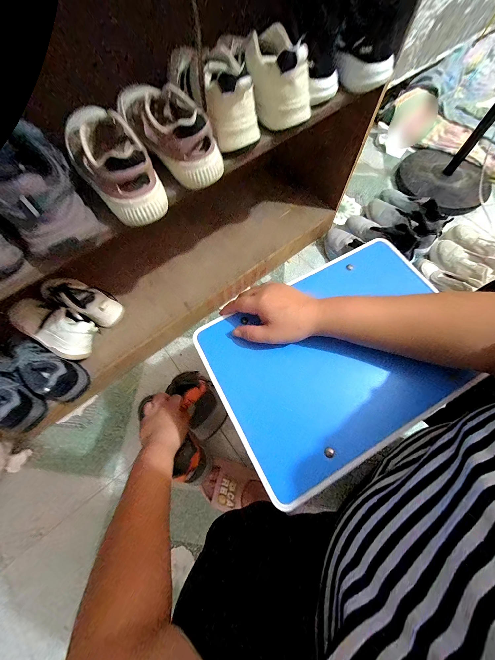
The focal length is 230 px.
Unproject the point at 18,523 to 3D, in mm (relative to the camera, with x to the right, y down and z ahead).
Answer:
(-599, 505, 610)

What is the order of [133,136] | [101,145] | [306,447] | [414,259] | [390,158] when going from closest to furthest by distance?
[306,447]
[133,136]
[101,145]
[414,259]
[390,158]

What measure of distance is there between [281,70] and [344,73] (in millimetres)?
202

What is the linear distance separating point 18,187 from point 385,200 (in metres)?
1.128

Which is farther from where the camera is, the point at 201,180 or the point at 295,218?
the point at 295,218

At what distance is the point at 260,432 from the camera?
0.912 ft

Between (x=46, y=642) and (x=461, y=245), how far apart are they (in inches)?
62.40

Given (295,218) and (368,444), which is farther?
(295,218)

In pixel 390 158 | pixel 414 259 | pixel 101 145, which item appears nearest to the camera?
pixel 101 145

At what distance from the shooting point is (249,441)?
0.274 metres

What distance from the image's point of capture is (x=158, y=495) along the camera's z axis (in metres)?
0.298

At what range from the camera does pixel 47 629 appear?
1.806 ft

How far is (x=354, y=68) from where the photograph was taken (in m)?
0.446

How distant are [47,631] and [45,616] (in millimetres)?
26

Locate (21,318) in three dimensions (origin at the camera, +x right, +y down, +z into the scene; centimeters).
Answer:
(-57.4, -2.9, 59.4)

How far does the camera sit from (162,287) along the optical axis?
2.369 feet

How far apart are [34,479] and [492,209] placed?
1768mm

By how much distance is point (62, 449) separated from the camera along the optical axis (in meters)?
0.675

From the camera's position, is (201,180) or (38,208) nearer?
(38,208)

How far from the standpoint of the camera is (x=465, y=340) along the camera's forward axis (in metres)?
0.243

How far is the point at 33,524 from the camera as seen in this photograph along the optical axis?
61.3 centimetres

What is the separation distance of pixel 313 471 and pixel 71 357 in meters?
0.628

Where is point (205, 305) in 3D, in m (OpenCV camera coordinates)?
(-0.134, -0.079, 0.746)
